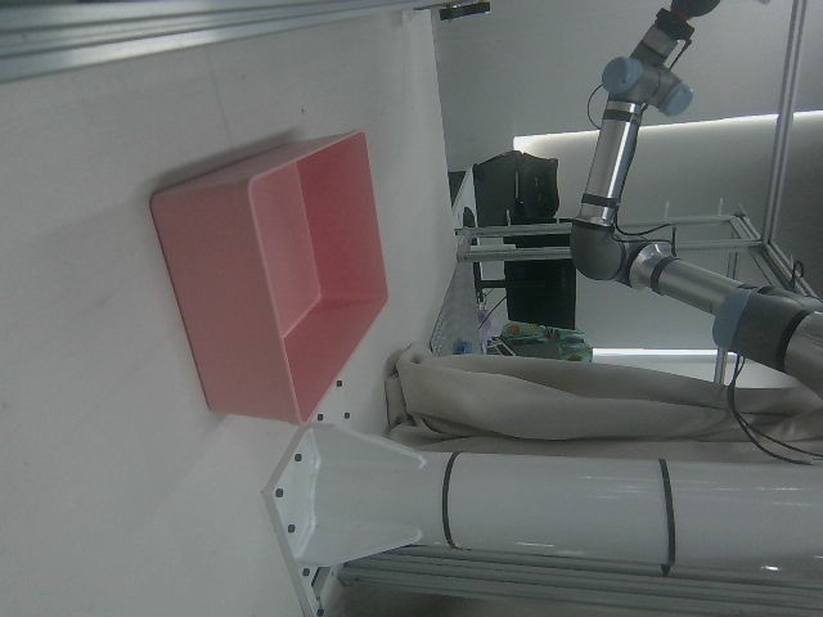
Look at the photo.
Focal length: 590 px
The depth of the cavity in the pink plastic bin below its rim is 9.8 cm.
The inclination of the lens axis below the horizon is 15°.
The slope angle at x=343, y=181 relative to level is 90°.
